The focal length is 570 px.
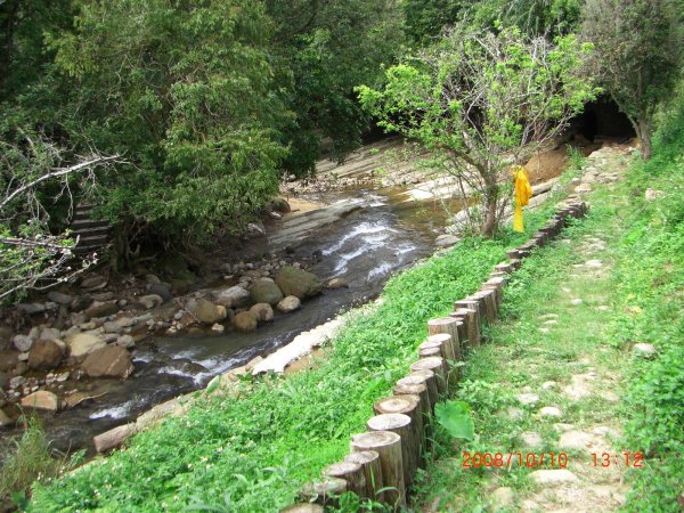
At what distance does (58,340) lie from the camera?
10.9m

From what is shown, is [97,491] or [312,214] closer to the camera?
[97,491]

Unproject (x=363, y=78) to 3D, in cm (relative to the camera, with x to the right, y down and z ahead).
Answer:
(61, -518, 1656)

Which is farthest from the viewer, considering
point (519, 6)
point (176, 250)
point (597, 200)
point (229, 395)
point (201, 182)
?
point (519, 6)

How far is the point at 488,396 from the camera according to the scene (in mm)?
4449

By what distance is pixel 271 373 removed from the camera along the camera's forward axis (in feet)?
22.4

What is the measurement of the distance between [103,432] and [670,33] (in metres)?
14.4

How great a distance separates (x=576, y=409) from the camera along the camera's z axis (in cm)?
425

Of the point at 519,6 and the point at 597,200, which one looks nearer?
the point at 597,200

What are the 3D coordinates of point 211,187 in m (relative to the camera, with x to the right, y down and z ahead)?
(-2.47, -1.31, 10.80)

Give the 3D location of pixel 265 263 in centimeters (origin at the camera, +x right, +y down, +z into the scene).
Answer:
(-217, 21, 1608)

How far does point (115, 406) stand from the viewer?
8859 mm

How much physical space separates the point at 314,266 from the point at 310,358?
7713mm

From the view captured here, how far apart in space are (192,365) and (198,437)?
542 cm

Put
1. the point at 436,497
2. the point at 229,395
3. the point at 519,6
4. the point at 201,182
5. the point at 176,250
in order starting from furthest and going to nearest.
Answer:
the point at 519,6, the point at 176,250, the point at 201,182, the point at 229,395, the point at 436,497

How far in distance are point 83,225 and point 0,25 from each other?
5147mm

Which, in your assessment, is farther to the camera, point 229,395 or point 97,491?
point 229,395

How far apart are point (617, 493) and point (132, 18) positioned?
11056 millimetres

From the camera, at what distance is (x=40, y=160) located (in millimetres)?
6379

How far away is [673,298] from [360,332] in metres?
3.20

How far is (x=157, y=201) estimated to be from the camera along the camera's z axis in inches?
438

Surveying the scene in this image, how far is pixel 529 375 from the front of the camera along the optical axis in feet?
15.9

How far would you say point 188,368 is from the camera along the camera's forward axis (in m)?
10.0
